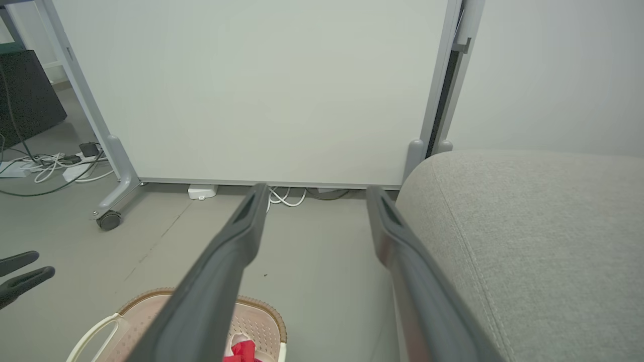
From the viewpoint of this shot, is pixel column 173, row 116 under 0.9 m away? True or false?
true
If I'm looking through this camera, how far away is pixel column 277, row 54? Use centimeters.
Its depth is about 59.9 cm.
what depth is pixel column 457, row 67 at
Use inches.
22.8 in, roughly.
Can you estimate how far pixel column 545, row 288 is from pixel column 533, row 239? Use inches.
Around 2.3 in.
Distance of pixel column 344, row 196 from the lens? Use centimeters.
Maybe 87.0 cm.
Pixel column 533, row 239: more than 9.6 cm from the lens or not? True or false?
true
